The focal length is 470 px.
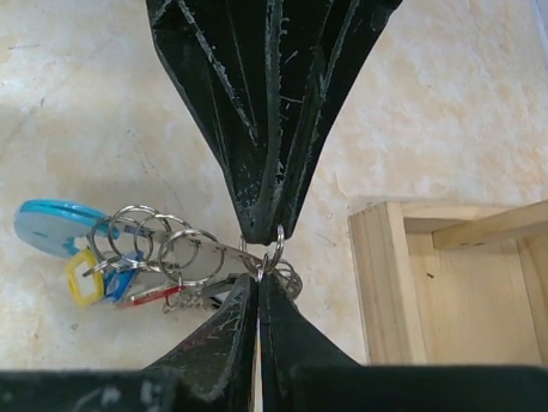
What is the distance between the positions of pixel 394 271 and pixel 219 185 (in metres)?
0.15

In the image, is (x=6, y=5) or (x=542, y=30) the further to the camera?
(x=542, y=30)

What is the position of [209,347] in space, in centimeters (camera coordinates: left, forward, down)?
(1.2, 8.6, 2.6)

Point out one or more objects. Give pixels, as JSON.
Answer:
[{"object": "yellow square tag", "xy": [80, 279]}]

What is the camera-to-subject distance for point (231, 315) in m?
0.10

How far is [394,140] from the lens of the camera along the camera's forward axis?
46.6cm

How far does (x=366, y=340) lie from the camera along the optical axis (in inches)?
14.99

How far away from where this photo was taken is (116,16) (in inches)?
14.13

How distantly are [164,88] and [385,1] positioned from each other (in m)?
0.27

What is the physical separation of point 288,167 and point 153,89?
24.9 cm

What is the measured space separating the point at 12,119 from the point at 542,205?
38.0 cm

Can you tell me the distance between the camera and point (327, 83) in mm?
130

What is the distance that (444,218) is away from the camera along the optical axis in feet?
1.30

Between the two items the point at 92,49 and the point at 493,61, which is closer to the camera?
the point at 92,49

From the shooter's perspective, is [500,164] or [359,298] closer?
[359,298]

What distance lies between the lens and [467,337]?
433mm

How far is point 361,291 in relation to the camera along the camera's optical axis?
38.9cm

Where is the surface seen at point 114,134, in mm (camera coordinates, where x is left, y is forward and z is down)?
(113, 333, -50)
